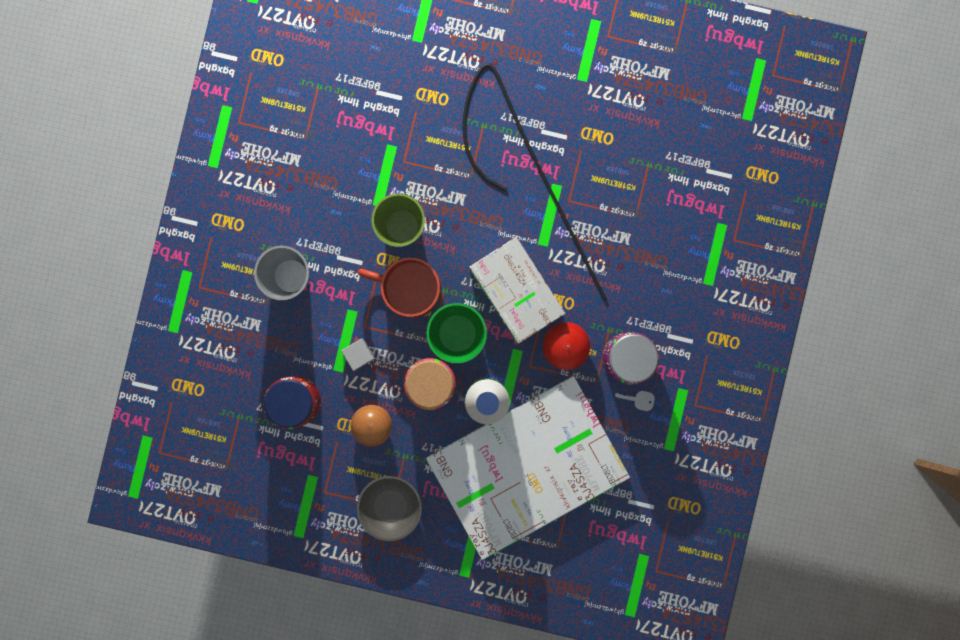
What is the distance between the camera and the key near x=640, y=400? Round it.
It's 220 centimeters away.

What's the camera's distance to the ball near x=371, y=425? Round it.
It's roughly 214 centimeters from the lens.

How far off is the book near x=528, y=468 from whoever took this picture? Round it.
Close to 217 centimeters.

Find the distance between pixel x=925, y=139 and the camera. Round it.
About 316 centimeters from the camera.

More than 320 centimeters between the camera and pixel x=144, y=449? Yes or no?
no

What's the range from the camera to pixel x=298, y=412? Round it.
210 centimeters or so.

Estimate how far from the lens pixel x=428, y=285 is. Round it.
Its depth is about 220 centimeters.

